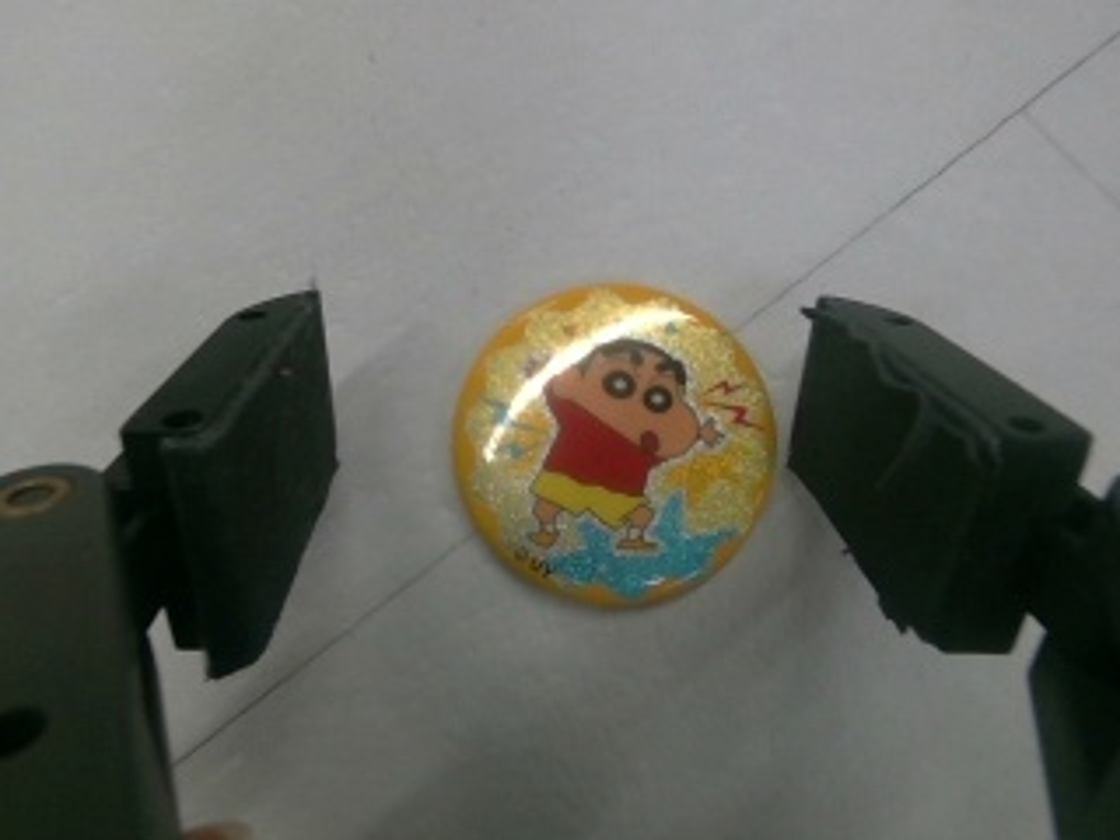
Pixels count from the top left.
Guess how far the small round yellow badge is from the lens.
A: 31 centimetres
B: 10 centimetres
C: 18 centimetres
B
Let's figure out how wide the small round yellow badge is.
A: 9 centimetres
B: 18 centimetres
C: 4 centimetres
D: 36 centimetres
C
